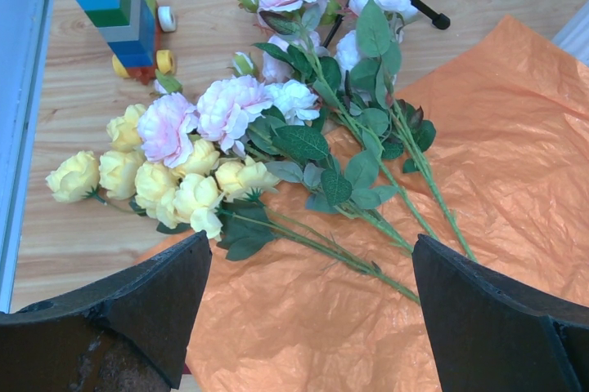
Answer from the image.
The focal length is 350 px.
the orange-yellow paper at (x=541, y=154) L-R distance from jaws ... right 0.246 meters
